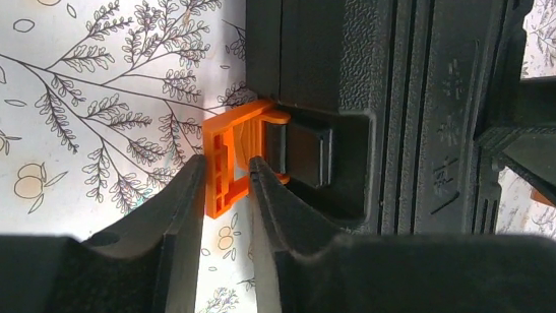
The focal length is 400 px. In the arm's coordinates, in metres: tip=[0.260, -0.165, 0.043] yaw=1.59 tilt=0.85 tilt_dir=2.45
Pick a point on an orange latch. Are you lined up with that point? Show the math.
Orange latch: at (235, 133)
Where the gripper would land, going straight down: (225, 162)
Offset right in the image ≈ 0.008 m
Offset up in the image ≈ 0.009 m
Image right, in the arm's axes = (cos(yaw), sin(yaw)) = (cos(1.59), sin(1.59)) = (-0.019, 1.000)
Image up, in the arm's axes = (-sin(yaw), cos(yaw)) = (-1.000, -0.019)
Move = offset right * image right + offset up * image up = 0.008 * (-0.019, 1.000) + 0.009 * (-1.000, -0.019) = (-0.009, 0.008) m
Target = tip + move = (0.260, -0.165) + (-0.009, 0.008) = (0.251, -0.157) m
Length of the move = sqrt((-0.009)^2 + 0.008^2) = 0.012 m
Lined up (within 0.02 m)? 0.012 < 0.02, so yes
